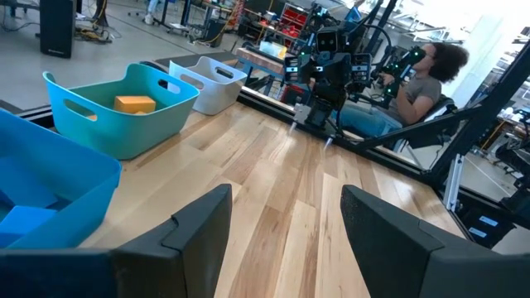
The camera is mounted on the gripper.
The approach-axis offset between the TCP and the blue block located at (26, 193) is 13 cm.
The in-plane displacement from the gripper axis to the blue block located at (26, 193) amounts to 24 cm left and 7 cm down.
